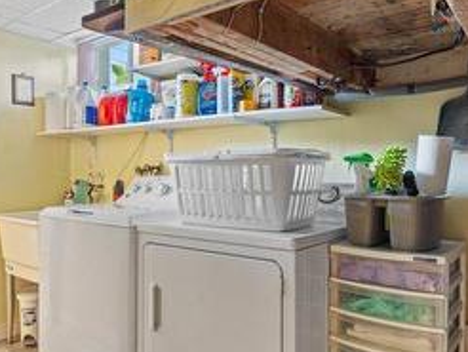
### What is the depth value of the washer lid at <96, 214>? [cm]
In camera coordinates, the washer lid at <96, 214> has a depth of 229.9 cm.

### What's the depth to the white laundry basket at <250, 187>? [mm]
The z-distance from the camera to the white laundry basket at <250, 187> is 1779 mm.

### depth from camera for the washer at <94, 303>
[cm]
From where the picture was taken, the washer at <94, 303> is about 222.0 cm away.

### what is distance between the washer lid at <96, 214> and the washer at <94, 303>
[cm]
The distance of the washer lid at <96, 214> from the washer at <94, 303> is about 38.8 cm.

